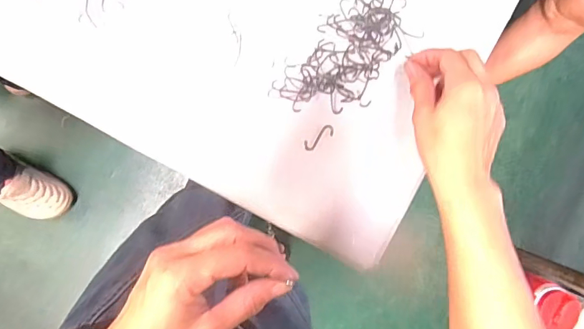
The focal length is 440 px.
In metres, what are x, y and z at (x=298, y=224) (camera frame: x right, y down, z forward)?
(0.007, 0.056, 0.423)

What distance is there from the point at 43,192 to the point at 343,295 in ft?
2.596

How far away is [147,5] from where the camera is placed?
0.406 m

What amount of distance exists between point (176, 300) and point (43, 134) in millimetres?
1037

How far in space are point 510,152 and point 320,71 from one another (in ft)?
3.590

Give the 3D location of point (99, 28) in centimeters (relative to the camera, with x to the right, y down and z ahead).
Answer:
(-17.2, -12.2, 40.3)

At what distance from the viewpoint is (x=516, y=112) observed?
4.255ft

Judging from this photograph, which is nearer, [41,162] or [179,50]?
[179,50]

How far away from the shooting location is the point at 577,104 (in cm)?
128.9

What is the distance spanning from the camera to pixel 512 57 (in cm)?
97.7

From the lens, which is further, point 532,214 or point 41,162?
point 532,214

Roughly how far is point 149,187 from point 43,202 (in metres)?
0.237

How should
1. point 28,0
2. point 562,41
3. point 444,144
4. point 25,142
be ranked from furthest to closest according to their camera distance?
1. point 25,142
2. point 562,41
3. point 28,0
4. point 444,144

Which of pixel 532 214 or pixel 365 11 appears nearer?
pixel 365 11

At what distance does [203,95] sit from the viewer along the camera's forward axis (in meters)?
0.423

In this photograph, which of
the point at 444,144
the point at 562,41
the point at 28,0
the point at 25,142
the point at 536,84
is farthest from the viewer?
the point at 536,84

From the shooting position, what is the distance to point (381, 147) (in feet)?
1.412

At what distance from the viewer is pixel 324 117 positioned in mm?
425

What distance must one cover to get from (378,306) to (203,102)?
97.9cm

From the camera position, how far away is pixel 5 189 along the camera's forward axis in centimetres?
102.3

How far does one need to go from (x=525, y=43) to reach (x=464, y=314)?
83.4cm

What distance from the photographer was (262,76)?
1.376 feet

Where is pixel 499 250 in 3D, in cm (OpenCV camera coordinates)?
(14.8, 6.1, 31.1)
